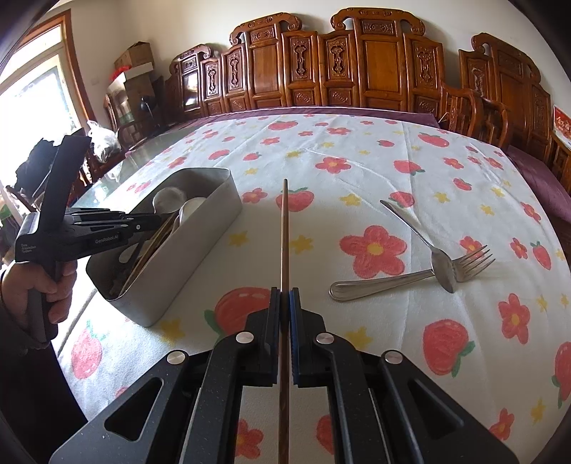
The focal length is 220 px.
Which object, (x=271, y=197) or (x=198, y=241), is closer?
(x=198, y=241)

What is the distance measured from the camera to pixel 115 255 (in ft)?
0.75

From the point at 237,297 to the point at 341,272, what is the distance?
99mm

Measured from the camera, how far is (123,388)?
13.3 cm

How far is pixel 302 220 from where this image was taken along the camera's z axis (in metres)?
0.25

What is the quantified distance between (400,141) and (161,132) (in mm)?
1746

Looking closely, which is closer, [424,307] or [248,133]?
[424,307]

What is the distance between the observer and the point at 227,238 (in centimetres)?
25.4

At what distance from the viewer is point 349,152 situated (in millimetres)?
361

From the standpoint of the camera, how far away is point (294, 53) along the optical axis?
0.94 metres

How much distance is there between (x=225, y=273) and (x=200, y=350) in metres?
0.08

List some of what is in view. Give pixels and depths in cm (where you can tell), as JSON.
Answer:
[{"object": "fork", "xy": [410, 276], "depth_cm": 17.8}, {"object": "metal utensil box", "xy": [200, 246], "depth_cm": 22.6}, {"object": "brown chopstick", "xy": [284, 228]}, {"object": "small metal spoon", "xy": [433, 250], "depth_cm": 17.5}, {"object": "flowered tablecloth", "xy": [357, 157], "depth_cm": 34.5}]

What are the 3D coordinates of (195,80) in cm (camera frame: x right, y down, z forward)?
(-70.8, -128.2, 130.0)

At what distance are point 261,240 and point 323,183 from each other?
12.8cm

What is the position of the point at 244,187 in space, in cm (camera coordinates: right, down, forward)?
(-6.1, -8.1, 32.7)

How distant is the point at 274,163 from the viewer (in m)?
0.37

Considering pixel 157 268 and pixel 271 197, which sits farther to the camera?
pixel 271 197

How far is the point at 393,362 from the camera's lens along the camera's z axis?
0.204 feet
